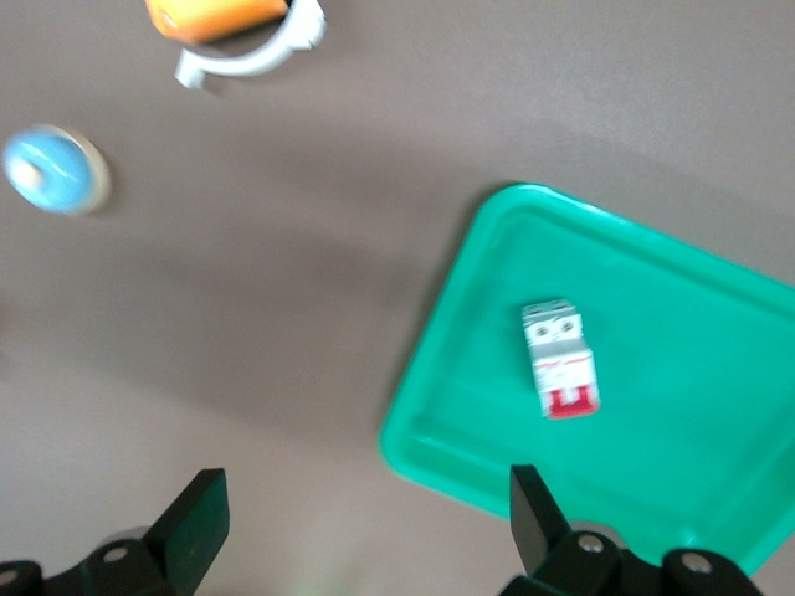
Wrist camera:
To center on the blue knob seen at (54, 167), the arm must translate left.
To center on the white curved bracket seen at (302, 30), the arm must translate left.
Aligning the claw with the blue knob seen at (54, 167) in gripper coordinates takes 24.0 centimeters left and 13.5 centimeters up.
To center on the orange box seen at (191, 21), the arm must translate left.
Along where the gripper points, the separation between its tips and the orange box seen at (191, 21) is 13.9 centimeters.
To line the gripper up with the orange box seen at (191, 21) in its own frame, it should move 10.9 centimeters left and 20.7 centimeters up.
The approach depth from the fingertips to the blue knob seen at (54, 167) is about 20.3 centimeters.
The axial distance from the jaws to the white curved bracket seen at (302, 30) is 17.4 centimeters.
